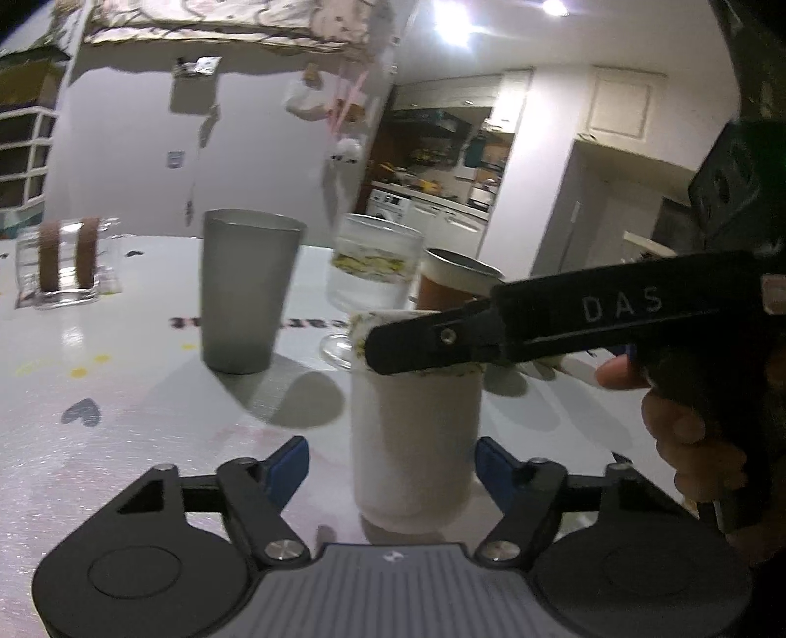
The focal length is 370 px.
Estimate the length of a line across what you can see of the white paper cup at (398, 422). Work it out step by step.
Physical span ≈ 5.1 cm
Endpoints: (352, 423), (479, 421)
Span in the image = √((479 − 352)² + (423 − 421)²) = 127 px
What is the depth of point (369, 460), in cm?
14.4
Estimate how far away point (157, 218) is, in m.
0.95
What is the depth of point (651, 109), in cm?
107.0
